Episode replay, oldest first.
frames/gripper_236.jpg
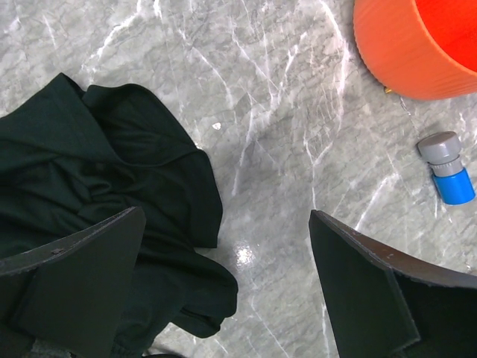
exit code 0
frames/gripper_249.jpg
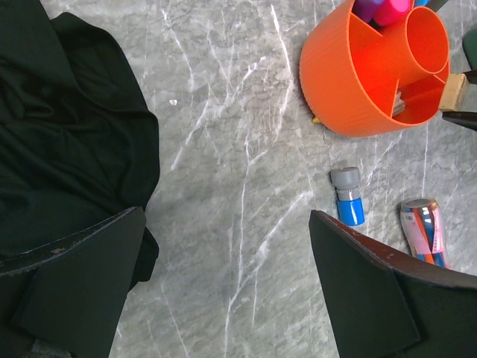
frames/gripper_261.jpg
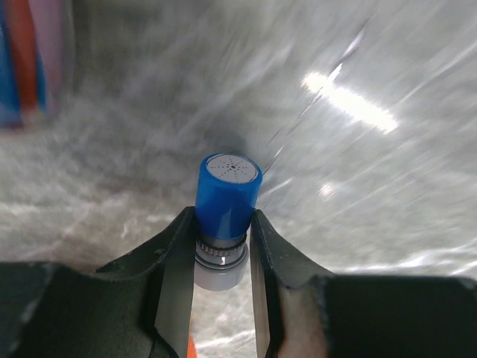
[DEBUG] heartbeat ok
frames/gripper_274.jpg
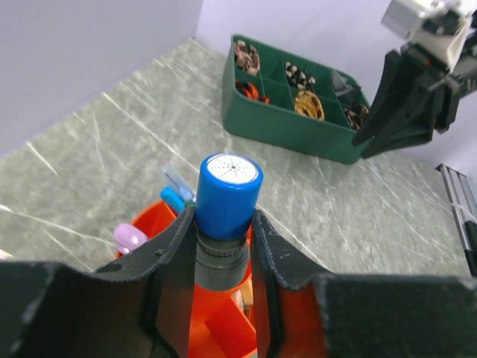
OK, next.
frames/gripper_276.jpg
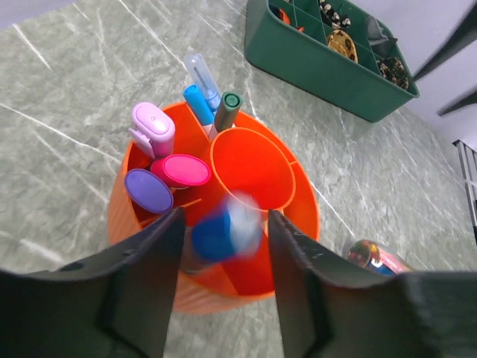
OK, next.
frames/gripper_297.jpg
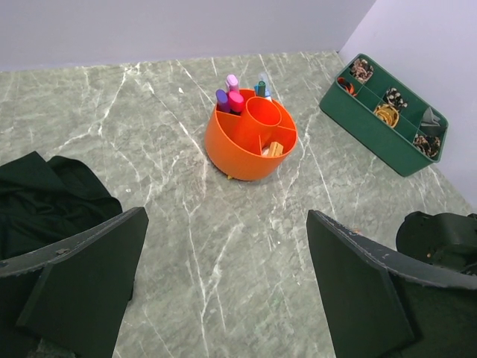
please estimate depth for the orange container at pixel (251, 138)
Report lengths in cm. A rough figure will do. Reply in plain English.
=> It's about 47 centimetres away.
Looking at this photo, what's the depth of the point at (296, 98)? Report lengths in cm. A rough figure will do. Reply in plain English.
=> 72 centimetres, roughly.
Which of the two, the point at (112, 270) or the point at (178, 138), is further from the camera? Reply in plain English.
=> My answer is the point at (178, 138).
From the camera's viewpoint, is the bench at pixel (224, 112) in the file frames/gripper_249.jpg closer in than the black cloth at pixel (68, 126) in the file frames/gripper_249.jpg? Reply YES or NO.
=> NO
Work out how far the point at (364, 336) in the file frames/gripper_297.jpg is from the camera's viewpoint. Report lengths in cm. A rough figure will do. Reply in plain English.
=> 8 centimetres or so.
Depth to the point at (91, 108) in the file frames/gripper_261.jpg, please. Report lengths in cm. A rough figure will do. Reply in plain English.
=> The point at (91, 108) in the file frames/gripper_261.jpg sits about 14 centimetres away.
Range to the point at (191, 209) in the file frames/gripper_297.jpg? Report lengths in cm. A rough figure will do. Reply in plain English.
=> I'd say 47 centimetres.
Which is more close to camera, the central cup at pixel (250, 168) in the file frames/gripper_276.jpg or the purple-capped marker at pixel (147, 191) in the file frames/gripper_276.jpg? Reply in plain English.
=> The purple-capped marker, I think.
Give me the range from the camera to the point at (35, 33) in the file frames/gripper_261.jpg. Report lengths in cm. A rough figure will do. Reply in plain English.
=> Somewhere near 9 centimetres.
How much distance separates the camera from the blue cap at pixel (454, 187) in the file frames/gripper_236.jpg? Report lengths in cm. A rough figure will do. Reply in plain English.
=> It's about 28 centimetres away.
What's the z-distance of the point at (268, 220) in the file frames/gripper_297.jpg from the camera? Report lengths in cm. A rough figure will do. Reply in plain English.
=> Roughly 51 centimetres.
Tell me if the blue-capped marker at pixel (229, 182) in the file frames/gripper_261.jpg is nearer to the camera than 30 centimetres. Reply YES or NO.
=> YES
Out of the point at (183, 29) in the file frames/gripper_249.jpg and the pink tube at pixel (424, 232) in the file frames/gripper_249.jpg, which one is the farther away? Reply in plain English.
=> The pink tube at pixel (424, 232) in the file frames/gripper_249.jpg is the more distant one.
